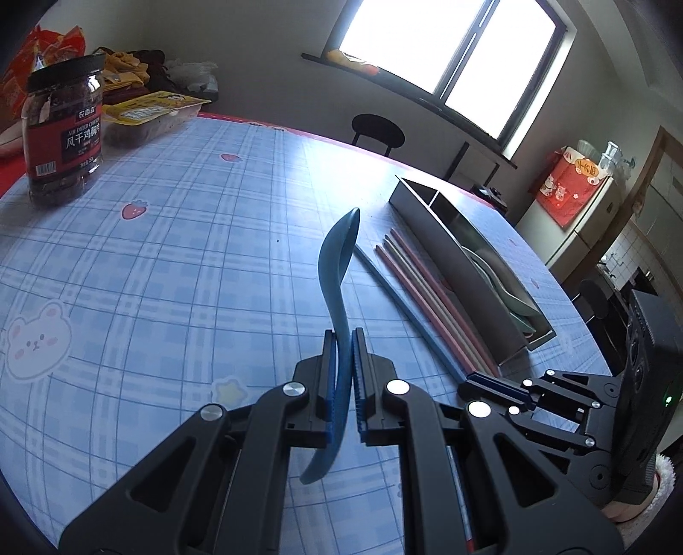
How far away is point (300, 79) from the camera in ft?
3.027

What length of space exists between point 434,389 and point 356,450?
0.076m

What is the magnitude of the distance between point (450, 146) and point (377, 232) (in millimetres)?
1382

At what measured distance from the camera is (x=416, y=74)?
1103 millimetres

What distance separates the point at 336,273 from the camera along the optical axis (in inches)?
4.96

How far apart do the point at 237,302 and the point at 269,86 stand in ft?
3.800

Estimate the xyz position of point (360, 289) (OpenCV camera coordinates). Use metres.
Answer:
(0.016, 0.013, 0.213)

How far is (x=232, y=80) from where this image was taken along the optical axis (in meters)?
0.844

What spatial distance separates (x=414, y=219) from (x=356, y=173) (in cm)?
14.0

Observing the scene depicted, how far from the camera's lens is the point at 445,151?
1344 mm

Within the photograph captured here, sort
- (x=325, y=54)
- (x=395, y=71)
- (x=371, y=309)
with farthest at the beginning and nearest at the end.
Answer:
(x=395, y=71), (x=325, y=54), (x=371, y=309)

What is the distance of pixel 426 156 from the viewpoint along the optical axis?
134.8cm

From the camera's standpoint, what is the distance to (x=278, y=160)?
1.103 ft

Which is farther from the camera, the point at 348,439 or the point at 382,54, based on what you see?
the point at 382,54

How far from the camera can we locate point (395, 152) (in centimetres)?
130.3

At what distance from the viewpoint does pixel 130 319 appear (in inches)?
4.56

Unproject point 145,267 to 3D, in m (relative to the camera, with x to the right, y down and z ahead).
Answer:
(-0.134, -0.005, 0.143)

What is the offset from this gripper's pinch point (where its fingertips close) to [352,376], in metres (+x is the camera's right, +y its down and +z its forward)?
(0.005, 0.008, -0.025)

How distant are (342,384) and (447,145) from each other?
1.572m

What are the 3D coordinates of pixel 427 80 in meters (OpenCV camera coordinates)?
(0.488, -1.095, 1.133)

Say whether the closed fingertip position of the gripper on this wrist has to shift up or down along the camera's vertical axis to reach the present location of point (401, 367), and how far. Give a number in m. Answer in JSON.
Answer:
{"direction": "down", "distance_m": 0.030}

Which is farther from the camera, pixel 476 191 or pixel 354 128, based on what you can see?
pixel 476 191

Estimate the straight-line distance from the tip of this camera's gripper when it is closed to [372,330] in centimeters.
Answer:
6.0

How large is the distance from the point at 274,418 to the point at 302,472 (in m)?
0.067

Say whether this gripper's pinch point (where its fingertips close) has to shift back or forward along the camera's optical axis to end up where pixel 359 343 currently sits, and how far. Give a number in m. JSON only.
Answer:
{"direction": "back", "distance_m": 0.025}

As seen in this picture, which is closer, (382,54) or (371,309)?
(371,309)

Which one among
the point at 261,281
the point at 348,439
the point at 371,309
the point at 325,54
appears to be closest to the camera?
the point at 348,439
